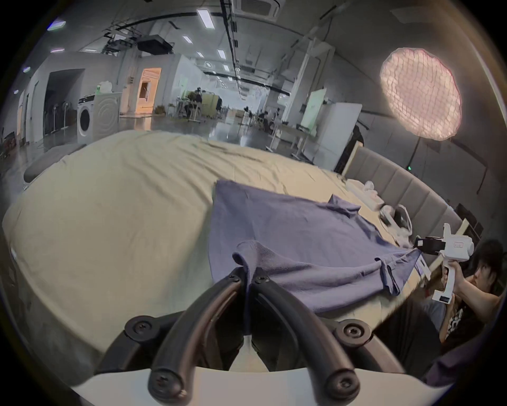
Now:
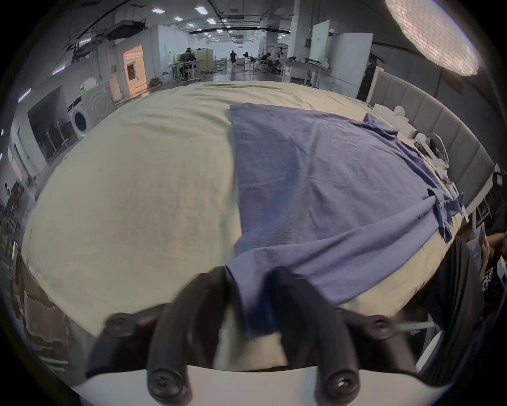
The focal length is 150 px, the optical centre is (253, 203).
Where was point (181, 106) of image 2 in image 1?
[176, 164]
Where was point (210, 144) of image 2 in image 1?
[193, 221]
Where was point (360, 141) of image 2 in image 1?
[317, 226]
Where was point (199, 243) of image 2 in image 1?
[178, 298]
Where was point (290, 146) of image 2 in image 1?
[253, 233]
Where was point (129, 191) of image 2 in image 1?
[126, 242]
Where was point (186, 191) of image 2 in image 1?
[172, 258]
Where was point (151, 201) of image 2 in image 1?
[145, 258]
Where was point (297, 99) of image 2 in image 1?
[275, 177]
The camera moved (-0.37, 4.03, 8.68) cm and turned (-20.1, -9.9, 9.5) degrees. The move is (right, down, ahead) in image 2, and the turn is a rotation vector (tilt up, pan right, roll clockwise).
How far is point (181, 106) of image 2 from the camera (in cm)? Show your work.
Same point in image 1: (176, 164)
Lens distortion: too large to triangulate
Depth ≈ 36.8 cm
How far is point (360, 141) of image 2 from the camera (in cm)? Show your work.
Same point in image 1: (317, 226)
Lens distortion: too large to triangulate
Depth ≈ 29.0 cm
